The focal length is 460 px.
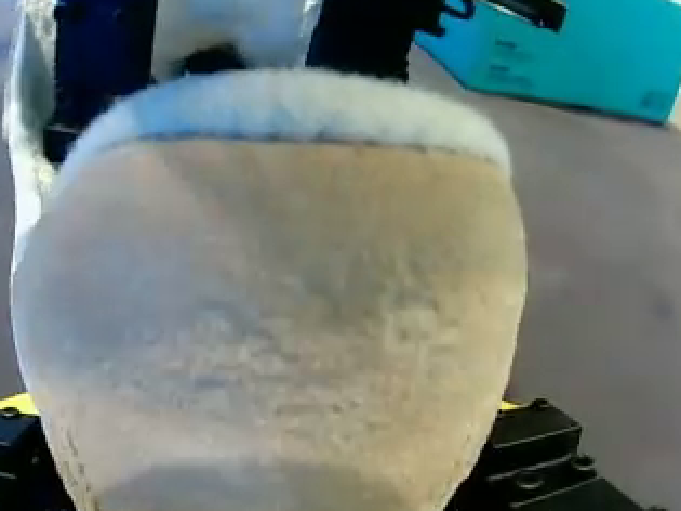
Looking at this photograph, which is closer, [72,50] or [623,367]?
[72,50]

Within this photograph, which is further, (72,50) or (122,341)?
(72,50)

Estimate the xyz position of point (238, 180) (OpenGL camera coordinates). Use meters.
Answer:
(-0.011, 0.008, -0.049)

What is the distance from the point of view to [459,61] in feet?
1.20

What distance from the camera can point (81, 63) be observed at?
0.274ft

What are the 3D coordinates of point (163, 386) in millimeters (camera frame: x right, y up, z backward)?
(-20, -16, -50)

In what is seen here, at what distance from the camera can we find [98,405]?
50 mm

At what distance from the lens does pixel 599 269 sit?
0.21m

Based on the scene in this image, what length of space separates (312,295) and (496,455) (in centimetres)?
4.8

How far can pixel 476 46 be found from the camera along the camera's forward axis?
1.105ft

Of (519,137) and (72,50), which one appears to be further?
(519,137)

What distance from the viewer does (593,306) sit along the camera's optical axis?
7.56 inches

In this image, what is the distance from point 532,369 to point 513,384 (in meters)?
0.01

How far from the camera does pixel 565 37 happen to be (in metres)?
0.33

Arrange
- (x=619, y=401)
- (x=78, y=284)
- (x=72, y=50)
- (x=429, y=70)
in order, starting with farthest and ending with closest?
1. (x=429, y=70)
2. (x=619, y=401)
3. (x=72, y=50)
4. (x=78, y=284)

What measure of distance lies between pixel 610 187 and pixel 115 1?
1.042ft

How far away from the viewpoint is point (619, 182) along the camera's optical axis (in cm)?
29.0

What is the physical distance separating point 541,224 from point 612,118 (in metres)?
0.26

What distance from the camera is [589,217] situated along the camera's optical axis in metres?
0.25

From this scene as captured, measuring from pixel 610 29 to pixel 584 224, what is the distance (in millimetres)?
235

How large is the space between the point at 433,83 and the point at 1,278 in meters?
0.34

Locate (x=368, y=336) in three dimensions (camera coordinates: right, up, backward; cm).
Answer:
(0.3, -0.9, -5.3)

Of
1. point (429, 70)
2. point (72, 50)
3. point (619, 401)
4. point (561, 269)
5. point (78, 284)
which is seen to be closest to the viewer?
point (78, 284)
